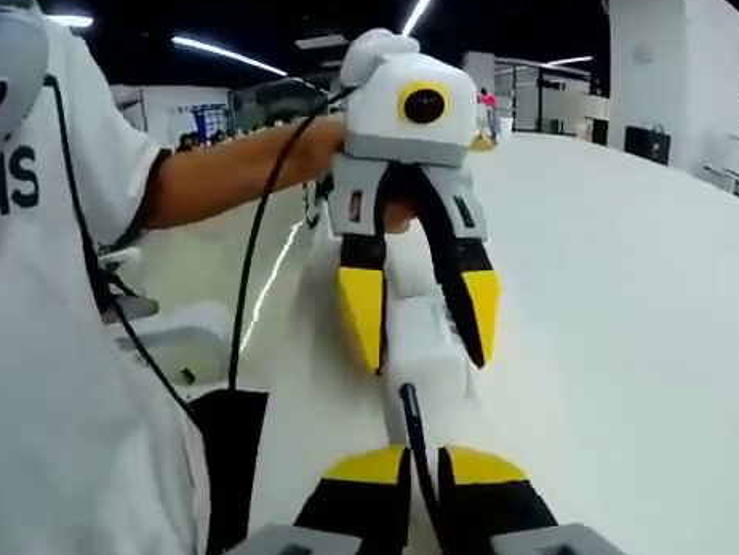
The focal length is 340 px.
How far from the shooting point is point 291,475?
128mm

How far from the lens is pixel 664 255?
0.869 feet

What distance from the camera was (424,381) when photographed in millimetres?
145

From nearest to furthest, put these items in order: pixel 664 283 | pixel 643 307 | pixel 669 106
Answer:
pixel 643 307 < pixel 664 283 < pixel 669 106

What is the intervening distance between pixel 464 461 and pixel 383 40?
8.63 inches

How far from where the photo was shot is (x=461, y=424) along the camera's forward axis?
0.467 feet

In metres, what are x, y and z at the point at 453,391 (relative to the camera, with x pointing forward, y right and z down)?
(0.150, 0.039, 0.054)

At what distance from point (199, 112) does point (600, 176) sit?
6.291 meters

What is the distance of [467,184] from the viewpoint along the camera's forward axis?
204 millimetres

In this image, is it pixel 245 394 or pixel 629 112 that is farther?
pixel 629 112

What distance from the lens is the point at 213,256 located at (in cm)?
226.4

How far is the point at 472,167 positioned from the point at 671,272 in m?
0.520

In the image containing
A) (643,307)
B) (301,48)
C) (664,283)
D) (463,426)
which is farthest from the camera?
(301,48)

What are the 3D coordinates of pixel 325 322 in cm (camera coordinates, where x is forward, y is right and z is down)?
(23.0, -3.1, 3.0)

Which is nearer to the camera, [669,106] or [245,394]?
[245,394]

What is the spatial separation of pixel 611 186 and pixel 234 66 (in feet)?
21.346

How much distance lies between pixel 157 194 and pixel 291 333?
24.5 cm

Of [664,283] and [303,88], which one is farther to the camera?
[303,88]

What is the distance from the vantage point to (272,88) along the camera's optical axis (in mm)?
5475

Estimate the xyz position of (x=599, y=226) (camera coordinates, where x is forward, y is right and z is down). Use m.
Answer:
(0.344, 0.279, -0.069)

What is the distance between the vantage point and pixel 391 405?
0.159 metres

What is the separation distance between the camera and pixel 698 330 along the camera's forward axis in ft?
0.520

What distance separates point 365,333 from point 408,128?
11.6 cm
